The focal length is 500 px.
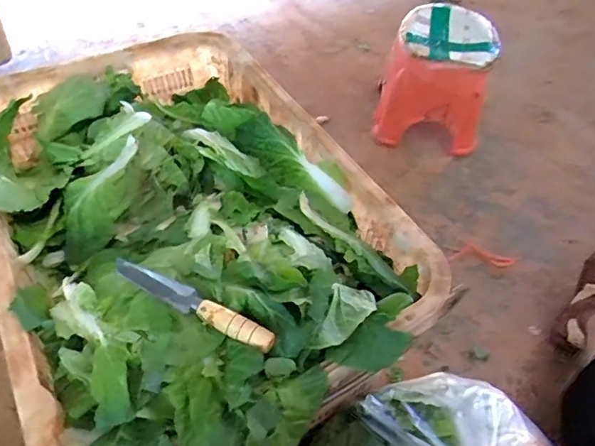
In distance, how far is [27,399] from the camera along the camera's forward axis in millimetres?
469

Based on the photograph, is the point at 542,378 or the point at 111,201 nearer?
the point at 111,201

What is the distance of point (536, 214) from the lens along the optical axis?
3.595 ft

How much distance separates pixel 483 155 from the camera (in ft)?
4.19

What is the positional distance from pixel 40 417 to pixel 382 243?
441 millimetres

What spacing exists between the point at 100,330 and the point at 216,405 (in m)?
0.14

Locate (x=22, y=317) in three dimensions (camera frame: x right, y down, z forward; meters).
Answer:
(-0.288, 0.099, 0.523)

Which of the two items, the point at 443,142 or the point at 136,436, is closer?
the point at 136,436

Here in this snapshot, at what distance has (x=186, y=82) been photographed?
0.94m

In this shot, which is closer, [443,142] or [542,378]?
[542,378]

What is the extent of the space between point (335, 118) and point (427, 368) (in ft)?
2.07

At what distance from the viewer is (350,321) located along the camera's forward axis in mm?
511

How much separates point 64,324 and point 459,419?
50.2cm

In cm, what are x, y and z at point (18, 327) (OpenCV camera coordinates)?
(-28.6, 10.7, 51.3)

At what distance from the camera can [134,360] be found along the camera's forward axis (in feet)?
1.50

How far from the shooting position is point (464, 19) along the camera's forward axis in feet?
3.80

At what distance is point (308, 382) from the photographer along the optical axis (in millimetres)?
487

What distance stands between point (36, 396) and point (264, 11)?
146.0 cm

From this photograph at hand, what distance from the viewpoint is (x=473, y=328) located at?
95.5 centimetres

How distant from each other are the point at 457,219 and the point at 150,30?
3.765 ft

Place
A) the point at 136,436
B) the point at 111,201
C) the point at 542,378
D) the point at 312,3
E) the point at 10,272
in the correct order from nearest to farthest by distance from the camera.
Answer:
the point at 136,436, the point at 10,272, the point at 111,201, the point at 542,378, the point at 312,3

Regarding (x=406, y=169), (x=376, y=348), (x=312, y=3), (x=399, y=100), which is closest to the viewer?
(x=376, y=348)

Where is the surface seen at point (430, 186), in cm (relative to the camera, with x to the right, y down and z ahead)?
(28.6, -7.9, 106.8)
